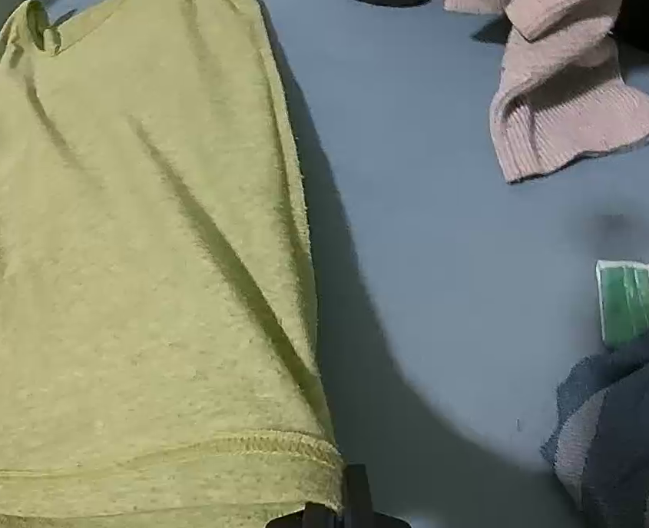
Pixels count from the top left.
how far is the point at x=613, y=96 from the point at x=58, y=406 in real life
~0.334 metres
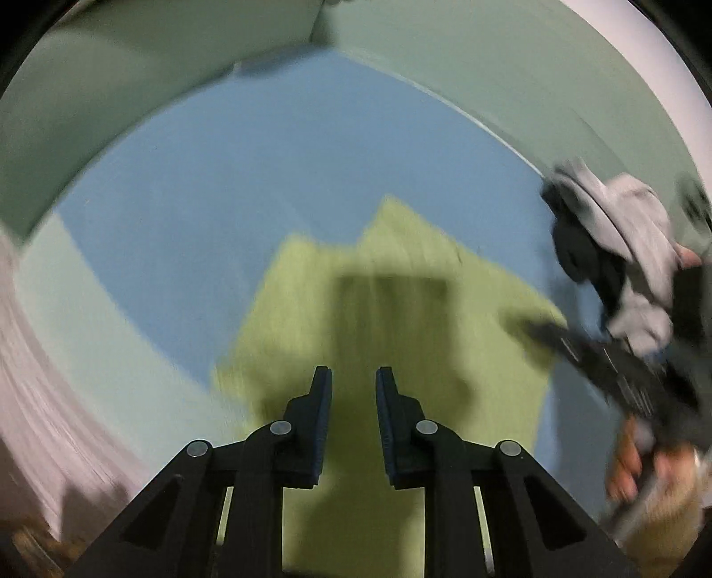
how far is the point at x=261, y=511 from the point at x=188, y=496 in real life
~0.019 metres
